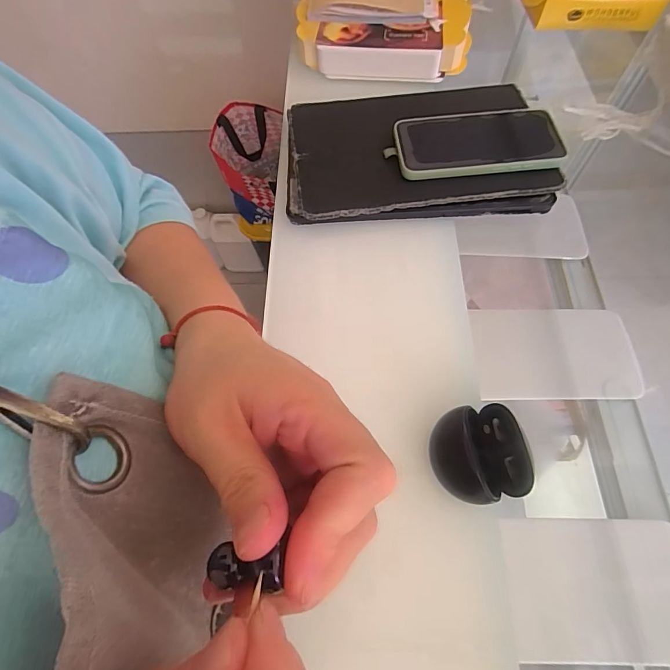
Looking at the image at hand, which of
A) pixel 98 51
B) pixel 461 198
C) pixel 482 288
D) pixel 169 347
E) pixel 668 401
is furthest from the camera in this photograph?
pixel 668 401

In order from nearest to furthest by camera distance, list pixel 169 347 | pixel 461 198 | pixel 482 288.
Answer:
1. pixel 169 347
2. pixel 461 198
3. pixel 482 288

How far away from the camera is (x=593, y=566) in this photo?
1.554 feet

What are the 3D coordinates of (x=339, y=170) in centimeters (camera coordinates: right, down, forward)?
(0.5, -16.0, 39.1)

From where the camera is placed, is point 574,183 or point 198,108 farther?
point 198,108

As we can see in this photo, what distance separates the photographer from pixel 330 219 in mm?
371

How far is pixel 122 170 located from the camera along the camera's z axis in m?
0.270

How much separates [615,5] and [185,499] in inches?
26.20

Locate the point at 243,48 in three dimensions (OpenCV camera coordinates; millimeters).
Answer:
(-242, -754, 1058)

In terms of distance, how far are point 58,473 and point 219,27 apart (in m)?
1.217

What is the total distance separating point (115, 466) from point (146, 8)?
4.336 feet

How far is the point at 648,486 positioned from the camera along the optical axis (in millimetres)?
752

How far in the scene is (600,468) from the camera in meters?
0.802

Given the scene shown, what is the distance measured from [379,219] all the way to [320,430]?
285 millimetres

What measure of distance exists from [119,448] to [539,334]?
56.5 cm

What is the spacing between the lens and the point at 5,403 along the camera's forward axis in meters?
0.130

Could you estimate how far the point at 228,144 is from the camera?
1.094m

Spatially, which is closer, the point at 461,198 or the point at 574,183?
the point at 461,198

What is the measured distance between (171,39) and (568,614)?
1.450 meters

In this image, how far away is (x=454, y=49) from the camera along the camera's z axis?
1.454ft

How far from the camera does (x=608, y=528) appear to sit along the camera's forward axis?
1.546 ft

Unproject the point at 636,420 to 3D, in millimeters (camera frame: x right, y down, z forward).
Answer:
(593, 168, 792)

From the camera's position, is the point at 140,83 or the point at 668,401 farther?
the point at 668,401
